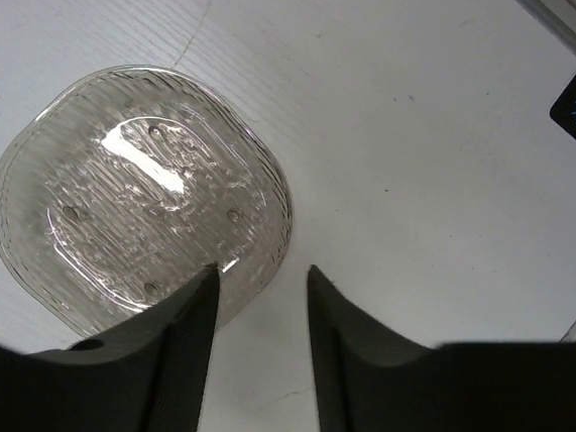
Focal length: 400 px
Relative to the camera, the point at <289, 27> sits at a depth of 8.8 in.
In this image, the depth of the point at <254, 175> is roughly 9.2 in.
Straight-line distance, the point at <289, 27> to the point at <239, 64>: 1.4 in.
